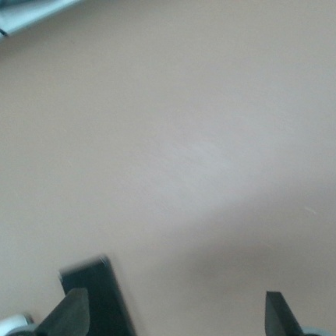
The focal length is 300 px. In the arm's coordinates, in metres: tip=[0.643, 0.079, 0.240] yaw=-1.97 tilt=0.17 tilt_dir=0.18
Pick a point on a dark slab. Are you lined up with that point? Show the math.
Dark slab: at (102, 313)
Where the gripper would land: (208, 237)
Offset right in the image ≈ -0.147 m
Offset up in the image ≈ -0.104 m
Image right, in the arm's axes = (cos(yaw), sin(yaw)) = (cos(-1.97), sin(-1.97)) = (-0.389, -0.921)
Image up, in the arm's axes = (-sin(yaw), cos(yaw)) = (0.921, -0.389)
Move = offset right * image right + offset up * image up = -0.147 * (-0.389, -0.921) + (-0.104) * (0.921, -0.389) = (-0.039, 0.176) m
Goal = tip + move = (0.643, 0.079) + (-0.039, 0.176) = (0.604, 0.255) m
Length of the move = sqrt((-0.039)^2 + 0.176^2) = 0.180 m
Lined up (within 0.02 m)? 0.180 >= 0.02, so no
